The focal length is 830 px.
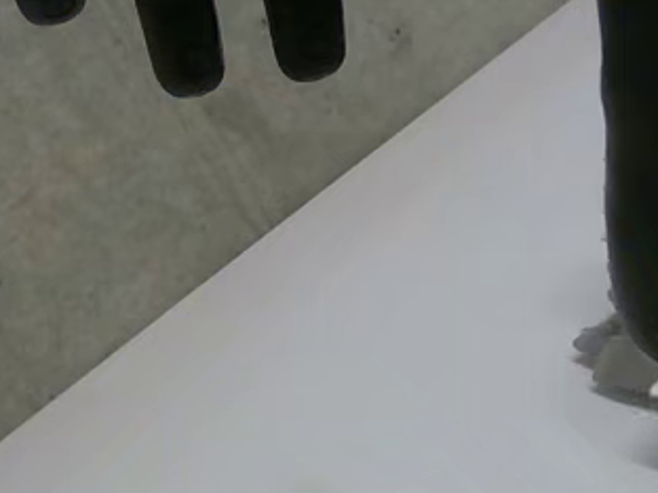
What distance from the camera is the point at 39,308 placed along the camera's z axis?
25.33 inches

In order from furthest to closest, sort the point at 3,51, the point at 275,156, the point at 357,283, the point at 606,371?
1. the point at 275,156
2. the point at 3,51
3. the point at 357,283
4. the point at 606,371

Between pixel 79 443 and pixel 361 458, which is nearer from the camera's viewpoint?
pixel 361 458

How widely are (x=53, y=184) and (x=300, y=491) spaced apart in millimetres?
391

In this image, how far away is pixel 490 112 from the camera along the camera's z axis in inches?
26.66

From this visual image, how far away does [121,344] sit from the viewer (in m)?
0.674

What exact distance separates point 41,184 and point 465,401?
16.63 inches

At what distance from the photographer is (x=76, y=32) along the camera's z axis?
25.32 inches

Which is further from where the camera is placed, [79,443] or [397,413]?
[79,443]

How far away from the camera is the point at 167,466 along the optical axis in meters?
0.434

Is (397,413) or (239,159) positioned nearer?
(397,413)

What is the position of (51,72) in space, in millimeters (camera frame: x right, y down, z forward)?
(-216, -135, 636)

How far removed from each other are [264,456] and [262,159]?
379 mm

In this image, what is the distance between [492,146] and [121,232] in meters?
0.301

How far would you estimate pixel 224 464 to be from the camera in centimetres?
40.0

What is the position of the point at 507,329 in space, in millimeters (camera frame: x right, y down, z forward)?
(80, 38, 375)

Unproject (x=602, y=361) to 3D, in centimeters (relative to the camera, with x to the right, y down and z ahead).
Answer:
(10.1, 4.3, 31.1)

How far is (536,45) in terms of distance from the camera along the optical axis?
785 millimetres

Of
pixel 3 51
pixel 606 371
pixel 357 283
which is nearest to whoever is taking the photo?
pixel 606 371

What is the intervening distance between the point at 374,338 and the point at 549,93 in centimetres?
29.6

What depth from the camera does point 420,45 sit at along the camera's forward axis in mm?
791

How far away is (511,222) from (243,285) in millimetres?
237

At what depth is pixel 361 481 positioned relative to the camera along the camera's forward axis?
0.332 m
